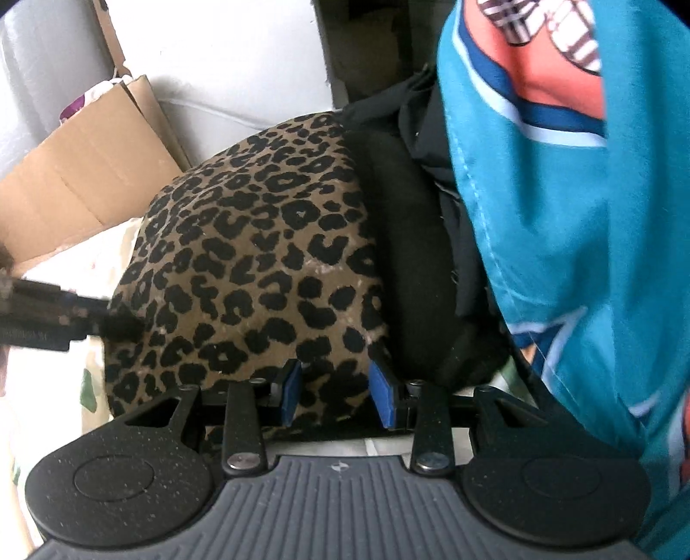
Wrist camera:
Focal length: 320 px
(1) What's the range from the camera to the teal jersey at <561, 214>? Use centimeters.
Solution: ~11.7 cm.
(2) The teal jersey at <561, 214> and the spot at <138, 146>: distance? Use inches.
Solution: ~17.5 in.
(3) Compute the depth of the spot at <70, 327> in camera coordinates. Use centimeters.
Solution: ~14.0 cm.
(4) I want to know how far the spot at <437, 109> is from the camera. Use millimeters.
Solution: ~285 mm.
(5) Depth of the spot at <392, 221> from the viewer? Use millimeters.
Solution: ~248 mm.
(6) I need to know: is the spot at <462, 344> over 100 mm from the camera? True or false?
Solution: True.
